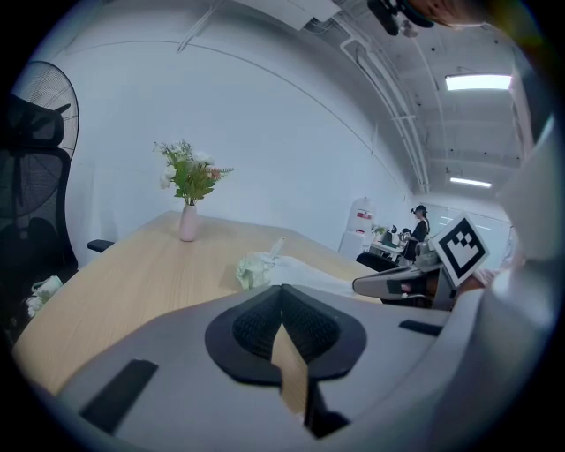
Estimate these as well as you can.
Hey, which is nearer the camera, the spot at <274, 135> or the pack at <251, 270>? the pack at <251, 270>
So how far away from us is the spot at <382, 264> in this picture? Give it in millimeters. around 788 millimeters
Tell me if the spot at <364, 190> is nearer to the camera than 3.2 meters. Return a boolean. true
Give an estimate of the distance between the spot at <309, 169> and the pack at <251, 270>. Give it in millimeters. around 1179 millimeters
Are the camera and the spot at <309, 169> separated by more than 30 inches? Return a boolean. true
